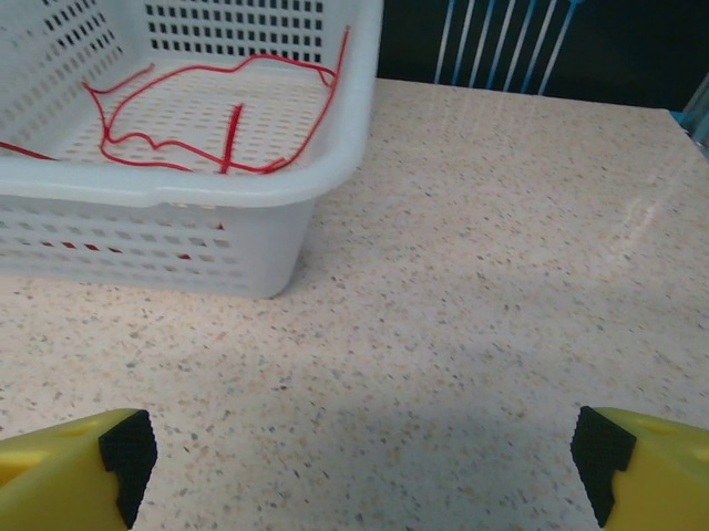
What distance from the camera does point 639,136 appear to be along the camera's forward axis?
39.0cm

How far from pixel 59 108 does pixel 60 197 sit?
24.9 cm

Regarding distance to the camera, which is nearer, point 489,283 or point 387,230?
point 489,283

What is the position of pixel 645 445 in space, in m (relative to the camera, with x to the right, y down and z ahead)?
(0.049, 0.029, 0.072)

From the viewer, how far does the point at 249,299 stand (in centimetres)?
23.8

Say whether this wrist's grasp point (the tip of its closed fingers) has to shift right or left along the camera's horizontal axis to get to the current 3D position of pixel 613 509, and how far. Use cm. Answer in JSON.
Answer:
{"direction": "right", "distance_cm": 4.7}

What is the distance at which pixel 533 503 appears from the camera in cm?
17.6

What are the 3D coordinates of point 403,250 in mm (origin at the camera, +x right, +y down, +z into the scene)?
(30, -12, 271)

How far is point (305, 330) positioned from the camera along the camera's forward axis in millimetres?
227

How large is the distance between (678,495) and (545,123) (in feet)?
1.284

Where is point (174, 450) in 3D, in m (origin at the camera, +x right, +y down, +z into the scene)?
(-0.076, 0.076, 0.181)

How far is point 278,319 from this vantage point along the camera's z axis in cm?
23.0

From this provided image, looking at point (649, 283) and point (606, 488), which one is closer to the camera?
point (606, 488)

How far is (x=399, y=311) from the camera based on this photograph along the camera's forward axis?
0.238m

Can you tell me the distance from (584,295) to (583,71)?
0.296m

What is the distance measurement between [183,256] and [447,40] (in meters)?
0.362

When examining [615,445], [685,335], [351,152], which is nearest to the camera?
[615,445]

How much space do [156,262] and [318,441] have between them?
0.110 m

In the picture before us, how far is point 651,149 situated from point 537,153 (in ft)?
0.356

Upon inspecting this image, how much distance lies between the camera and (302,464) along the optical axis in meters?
0.181

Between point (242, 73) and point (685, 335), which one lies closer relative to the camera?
point (685, 335)

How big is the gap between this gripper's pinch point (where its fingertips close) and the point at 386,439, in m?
0.106

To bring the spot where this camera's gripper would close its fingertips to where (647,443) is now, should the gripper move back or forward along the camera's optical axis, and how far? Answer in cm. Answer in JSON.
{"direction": "back", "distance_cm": 2.1}

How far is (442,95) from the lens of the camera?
16.49 inches

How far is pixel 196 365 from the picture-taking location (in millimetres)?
209

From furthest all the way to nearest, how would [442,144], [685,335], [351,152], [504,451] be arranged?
[442,144] → [685,335] → [504,451] → [351,152]

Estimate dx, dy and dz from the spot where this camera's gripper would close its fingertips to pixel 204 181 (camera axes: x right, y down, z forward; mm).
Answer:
(-49, -63, 44)
